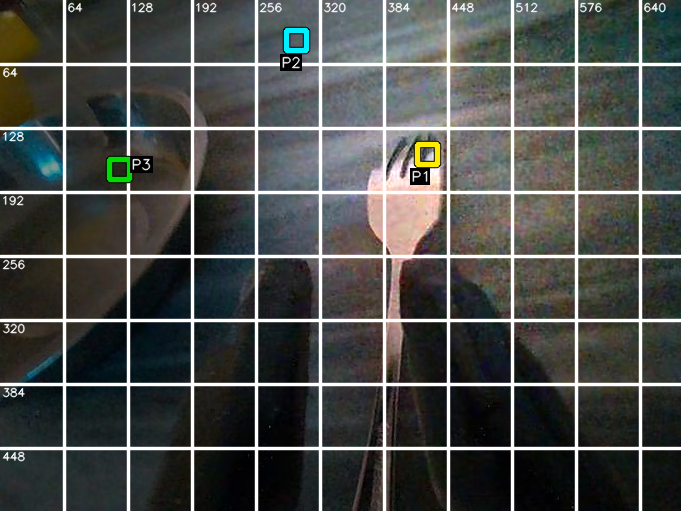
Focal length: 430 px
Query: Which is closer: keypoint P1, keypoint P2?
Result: keypoint P1
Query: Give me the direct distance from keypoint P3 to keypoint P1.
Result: 0.139 meters
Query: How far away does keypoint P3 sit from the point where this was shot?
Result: 0.197 meters
